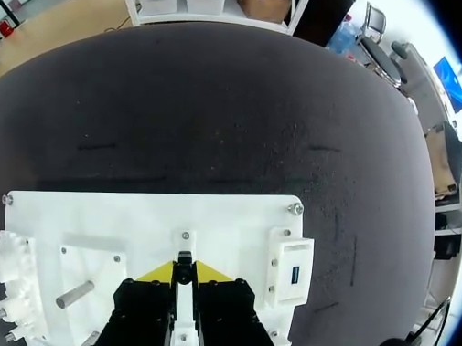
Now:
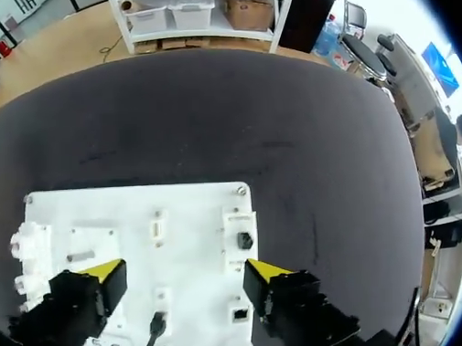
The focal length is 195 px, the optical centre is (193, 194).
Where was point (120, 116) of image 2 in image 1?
[129, 95]
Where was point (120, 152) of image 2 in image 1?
[128, 144]
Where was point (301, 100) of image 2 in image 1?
[344, 100]
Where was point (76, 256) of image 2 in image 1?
[71, 295]
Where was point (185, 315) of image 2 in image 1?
out of view
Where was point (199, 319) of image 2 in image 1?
out of view
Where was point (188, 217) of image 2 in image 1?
[226, 240]
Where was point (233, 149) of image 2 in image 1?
[280, 150]
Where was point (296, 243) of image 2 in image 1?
[338, 266]
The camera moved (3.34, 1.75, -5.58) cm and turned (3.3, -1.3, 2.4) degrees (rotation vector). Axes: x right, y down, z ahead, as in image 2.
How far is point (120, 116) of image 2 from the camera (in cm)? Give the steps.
In image 1: (129, 95)
Lens distortion: too large to triangulate
Depth ≈ 22.4 cm
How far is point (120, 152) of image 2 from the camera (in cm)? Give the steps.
In image 1: (128, 144)
Lens distortion: too large to triangulate
Depth ≈ 21.4 cm
